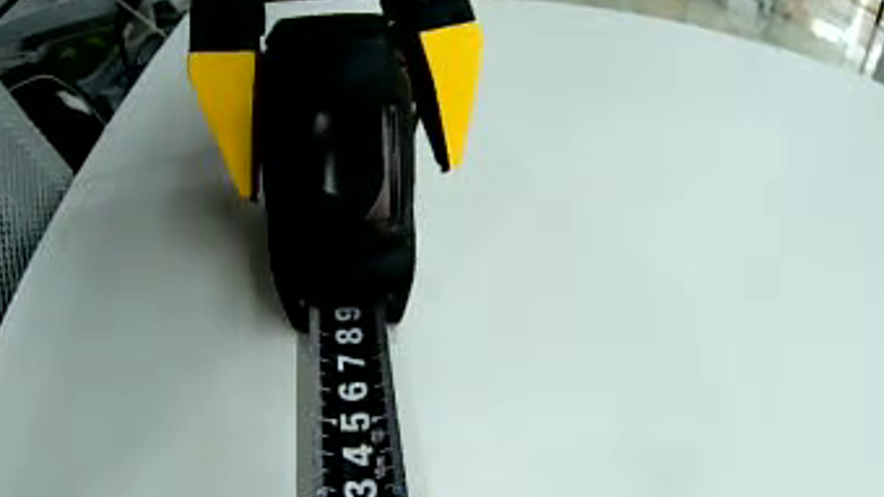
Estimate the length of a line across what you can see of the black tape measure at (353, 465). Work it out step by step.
Actual span ≈ 2.1 cm
Endpoints: (317, 466), (400, 465)
Apparent span = √((400 - 317)² + (466 - 465)²) = 83 px
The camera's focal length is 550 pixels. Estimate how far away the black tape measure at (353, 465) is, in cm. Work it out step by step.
Distance = focal length · actual span / apparent span = 550 · 2.1 / 83 = 13.9 cm
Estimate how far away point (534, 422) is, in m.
0.155
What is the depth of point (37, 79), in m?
0.764
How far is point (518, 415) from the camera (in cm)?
15.7
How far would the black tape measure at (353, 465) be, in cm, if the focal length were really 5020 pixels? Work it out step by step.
Distance = focal length · actual span / apparent span = 5020 · 2.1 / 83 = 127.0 cm
